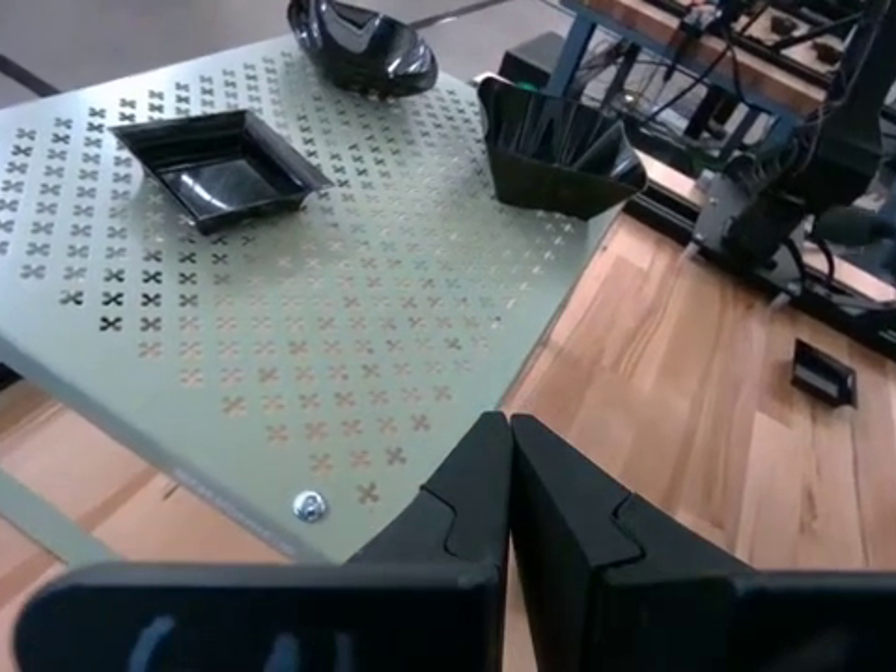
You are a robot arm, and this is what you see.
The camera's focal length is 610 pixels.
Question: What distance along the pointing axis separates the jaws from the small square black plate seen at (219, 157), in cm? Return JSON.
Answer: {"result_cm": 16.6}

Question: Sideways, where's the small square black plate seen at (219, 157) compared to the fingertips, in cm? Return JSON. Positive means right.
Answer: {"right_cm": -11.2}

